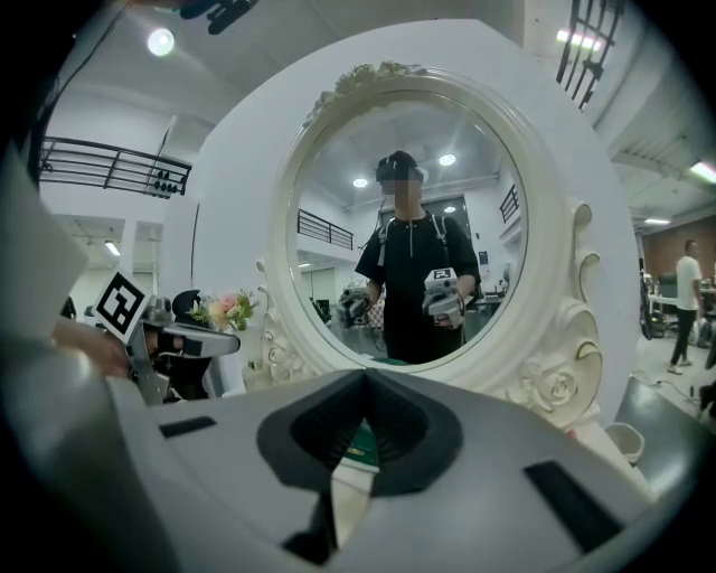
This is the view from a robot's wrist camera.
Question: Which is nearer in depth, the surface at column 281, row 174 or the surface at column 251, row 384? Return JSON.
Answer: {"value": "surface at column 251, row 384"}

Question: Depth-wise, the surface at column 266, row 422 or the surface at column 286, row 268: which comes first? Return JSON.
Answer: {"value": "surface at column 266, row 422"}

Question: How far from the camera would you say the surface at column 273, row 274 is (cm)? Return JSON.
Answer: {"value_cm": 35.0}

